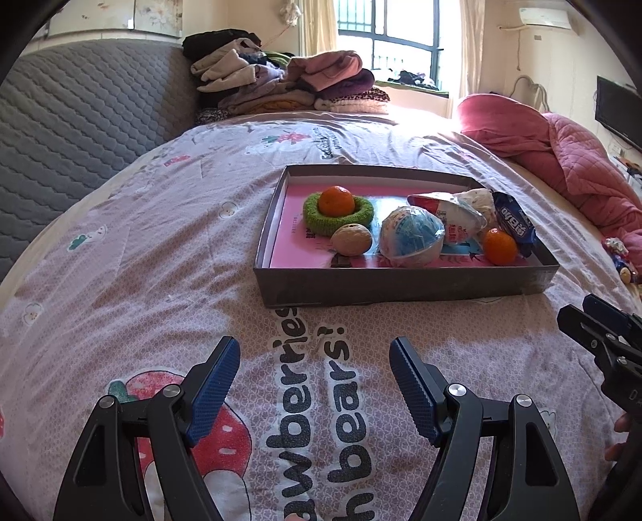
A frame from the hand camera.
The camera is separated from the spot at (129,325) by 6.2 inches.
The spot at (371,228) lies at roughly 10.1 inches from the camera.
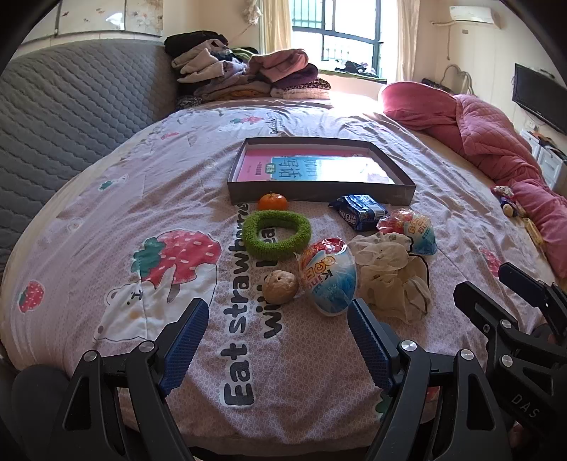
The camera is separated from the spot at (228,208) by 12.1 inches.
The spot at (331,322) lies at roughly 7.1 inches from the camera.
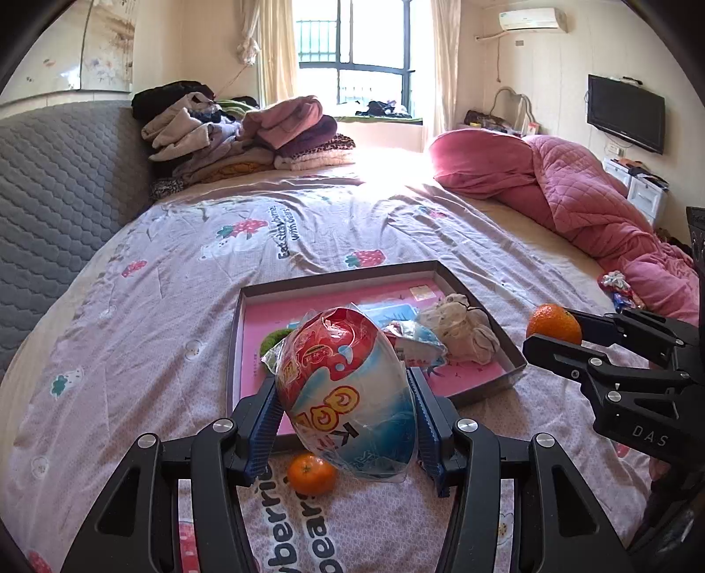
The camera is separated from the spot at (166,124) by 33.1 inches.
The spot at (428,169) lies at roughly 34.4 inches from the camera.
